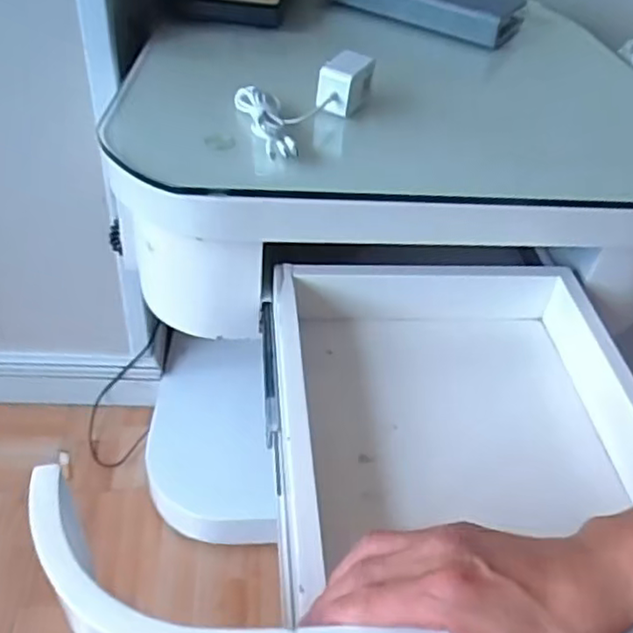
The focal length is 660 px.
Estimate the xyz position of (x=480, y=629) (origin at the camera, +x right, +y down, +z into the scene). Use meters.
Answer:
(0.075, 0.144, 0.303)

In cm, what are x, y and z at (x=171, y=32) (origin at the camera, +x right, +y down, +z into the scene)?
(-16.2, -31.7, 73.2)

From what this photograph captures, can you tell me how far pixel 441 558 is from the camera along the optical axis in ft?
1.072

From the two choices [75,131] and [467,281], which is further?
[75,131]

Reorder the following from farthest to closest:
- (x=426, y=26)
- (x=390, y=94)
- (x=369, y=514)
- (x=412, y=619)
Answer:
1. (x=426, y=26)
2. (x=390, y=94)
3. (x=369, y=514)
4. (x=412, y=619)

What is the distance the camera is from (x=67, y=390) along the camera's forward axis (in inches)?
40.35

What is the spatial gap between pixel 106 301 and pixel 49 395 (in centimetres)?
18.6

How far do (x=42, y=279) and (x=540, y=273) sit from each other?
0.688 meters

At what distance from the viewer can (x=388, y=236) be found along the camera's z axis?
559 mm

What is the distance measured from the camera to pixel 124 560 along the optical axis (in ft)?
2.797

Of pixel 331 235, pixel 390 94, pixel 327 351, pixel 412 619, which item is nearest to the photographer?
pixel 412 619

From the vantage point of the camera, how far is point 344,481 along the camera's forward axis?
517mm

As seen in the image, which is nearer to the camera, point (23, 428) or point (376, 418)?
point (376, 418)

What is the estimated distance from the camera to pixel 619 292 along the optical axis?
2.182ft

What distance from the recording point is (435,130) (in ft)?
2.246

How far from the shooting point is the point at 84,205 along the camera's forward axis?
2.963 feet

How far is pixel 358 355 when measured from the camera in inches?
24.16

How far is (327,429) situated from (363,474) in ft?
0.159

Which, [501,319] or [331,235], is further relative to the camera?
[501,319]

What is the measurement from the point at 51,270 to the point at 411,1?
605 millimetres

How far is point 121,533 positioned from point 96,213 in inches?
17.21

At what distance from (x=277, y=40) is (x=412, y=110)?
0.203 metres

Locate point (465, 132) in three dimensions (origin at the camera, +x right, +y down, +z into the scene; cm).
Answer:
(15.6, -19.3, 69.2)
